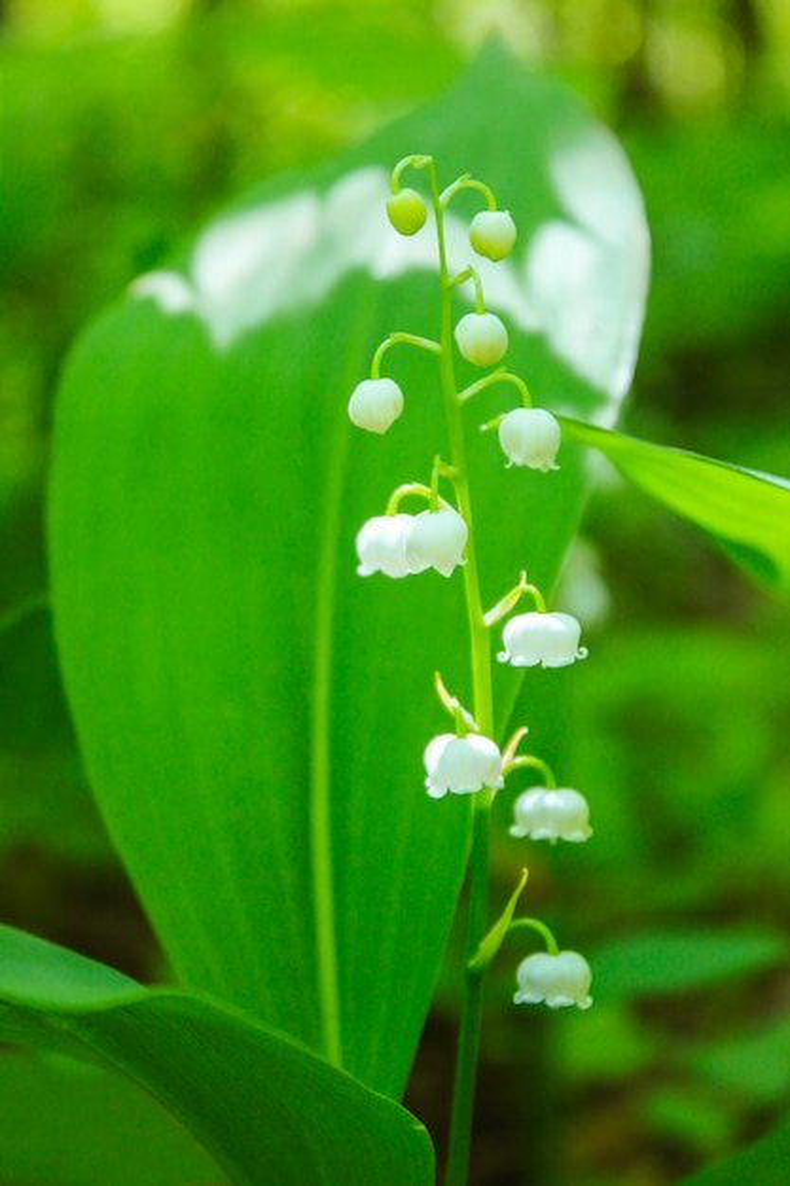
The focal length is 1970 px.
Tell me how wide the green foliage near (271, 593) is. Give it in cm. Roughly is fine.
About 6 cm.
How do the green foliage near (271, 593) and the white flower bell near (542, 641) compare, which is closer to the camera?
The white flower bell.
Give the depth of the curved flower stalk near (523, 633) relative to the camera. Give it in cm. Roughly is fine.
About 18 cm.
